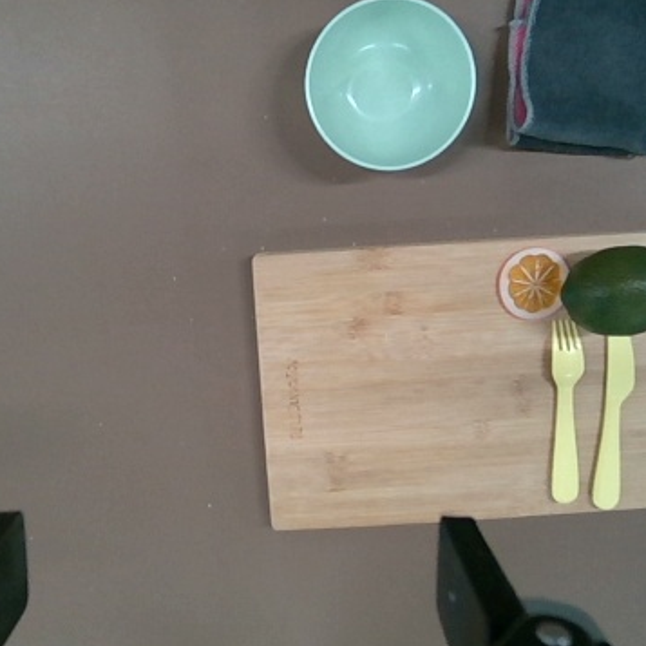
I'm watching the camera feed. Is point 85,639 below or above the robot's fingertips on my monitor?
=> below
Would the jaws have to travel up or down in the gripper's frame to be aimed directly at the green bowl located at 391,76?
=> up
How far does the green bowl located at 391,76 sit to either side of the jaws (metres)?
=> 0.095 right
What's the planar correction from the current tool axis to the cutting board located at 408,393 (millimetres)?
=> 115 right / 82 down
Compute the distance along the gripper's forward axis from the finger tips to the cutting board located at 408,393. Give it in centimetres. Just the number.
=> 40.3
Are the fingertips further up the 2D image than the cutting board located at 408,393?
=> no
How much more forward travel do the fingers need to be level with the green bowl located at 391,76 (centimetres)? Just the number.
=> 38.5
